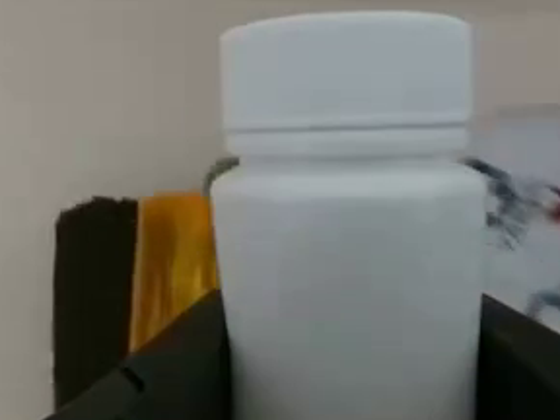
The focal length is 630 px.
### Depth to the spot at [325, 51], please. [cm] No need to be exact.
8 centimeters

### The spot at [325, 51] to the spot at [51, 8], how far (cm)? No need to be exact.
21 centimeters

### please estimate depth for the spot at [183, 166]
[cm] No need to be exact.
24 centimeters

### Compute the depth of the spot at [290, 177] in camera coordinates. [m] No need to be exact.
0.08 meters

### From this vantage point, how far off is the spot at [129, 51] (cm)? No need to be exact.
25 centimeters

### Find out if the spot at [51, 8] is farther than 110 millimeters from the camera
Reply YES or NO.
YES

